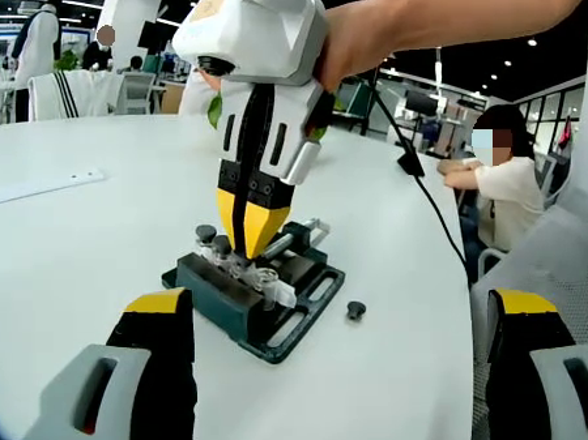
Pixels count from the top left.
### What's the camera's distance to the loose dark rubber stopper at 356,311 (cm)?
Approximately 25.0 cm.

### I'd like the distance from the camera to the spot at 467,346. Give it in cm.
Approximately 22.3 cm.

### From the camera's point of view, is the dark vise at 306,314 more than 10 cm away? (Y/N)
Y.

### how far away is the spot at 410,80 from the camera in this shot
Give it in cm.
Approximately 481.4 cm.

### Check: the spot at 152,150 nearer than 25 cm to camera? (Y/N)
N.

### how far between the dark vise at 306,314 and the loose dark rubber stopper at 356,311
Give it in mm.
Approximately 47 mm.

